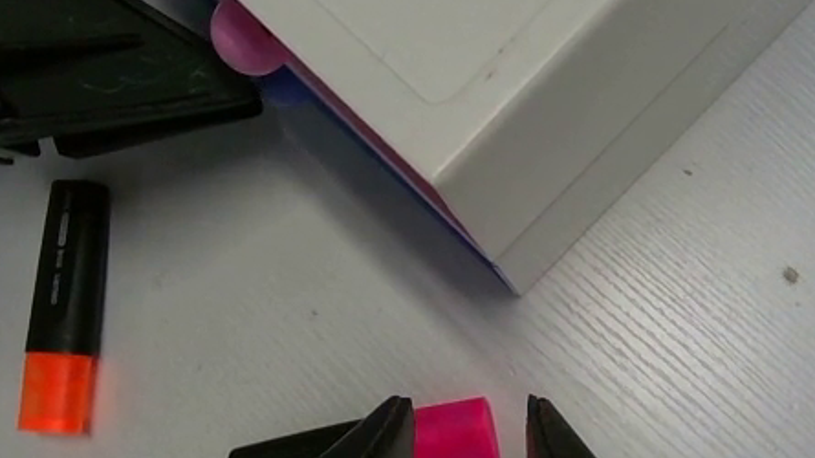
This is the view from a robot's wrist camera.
The distance from the fingertips to the orange marker is 22 cm.
